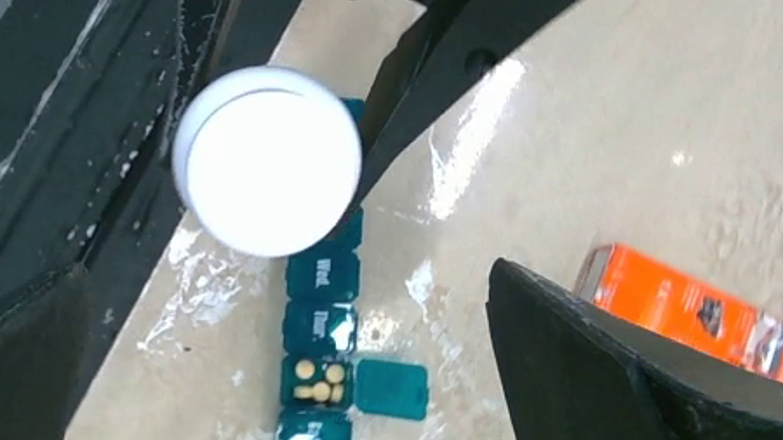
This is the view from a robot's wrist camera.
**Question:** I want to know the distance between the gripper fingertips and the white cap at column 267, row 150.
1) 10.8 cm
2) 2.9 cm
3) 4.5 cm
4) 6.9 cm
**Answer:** 2) 2.9 cm

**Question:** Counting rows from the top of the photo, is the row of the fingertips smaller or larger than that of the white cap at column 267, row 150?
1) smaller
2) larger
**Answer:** 2) larger

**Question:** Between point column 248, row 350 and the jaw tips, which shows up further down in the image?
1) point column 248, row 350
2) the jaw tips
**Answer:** 1) point column 248, row 350

